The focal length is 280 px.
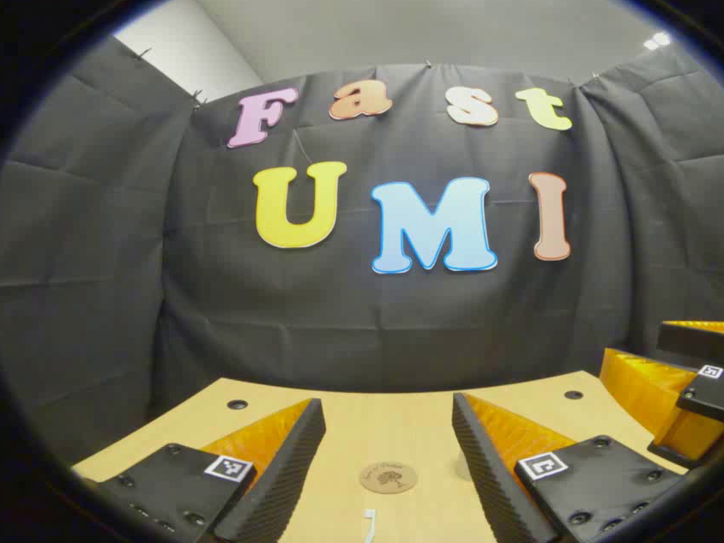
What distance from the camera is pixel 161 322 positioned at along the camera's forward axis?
37.25 inches

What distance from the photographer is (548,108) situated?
0.769 m

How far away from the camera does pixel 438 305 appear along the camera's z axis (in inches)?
32.77

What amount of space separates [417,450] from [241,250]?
35.60 inches

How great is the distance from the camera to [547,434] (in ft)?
0.247

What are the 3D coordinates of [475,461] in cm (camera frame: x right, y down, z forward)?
(4.4, 9.1, 7.9)

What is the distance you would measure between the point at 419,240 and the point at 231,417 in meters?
0.797

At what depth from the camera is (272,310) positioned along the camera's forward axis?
2.980 feet

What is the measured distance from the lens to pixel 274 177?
96.0 centimetres

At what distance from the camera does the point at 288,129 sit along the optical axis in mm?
987

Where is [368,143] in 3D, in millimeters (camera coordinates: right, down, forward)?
(14, -557, 939)

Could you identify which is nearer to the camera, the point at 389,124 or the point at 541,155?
the point at 541,155

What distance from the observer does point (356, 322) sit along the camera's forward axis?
87.4 centimetres

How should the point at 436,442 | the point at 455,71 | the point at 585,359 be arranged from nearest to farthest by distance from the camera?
the point at 436,442 < the point at 585,359 < the point at 455,71

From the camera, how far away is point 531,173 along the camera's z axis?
2.550 feet

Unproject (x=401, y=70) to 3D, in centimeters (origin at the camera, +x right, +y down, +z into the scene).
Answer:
(15.1, -108.5, 94.3)

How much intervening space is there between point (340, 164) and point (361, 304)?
57.8 centimetres

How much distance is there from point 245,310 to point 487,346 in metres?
0.852

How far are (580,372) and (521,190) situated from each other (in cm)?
74.3

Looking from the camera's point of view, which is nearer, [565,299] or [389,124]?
[565,299]

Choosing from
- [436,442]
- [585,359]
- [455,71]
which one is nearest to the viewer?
[436,442]

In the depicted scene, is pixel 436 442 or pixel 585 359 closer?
pixel 436 442

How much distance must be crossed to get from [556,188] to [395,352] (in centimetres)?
88.3
